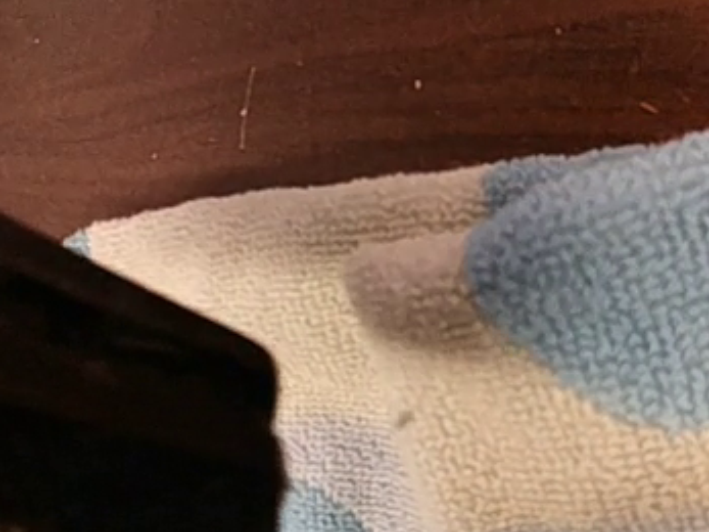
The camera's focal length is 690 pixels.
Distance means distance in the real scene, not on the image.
* **measured distance pixel (462, 424) to pixel (205, 99):** 113 millimetres
* **pixel (205, 99) depth value:** 161 millimetres
* **range to pixel (673, 383):** 59 millimetres
* **depth reading for pixel (462, 424):** 76 millimetres
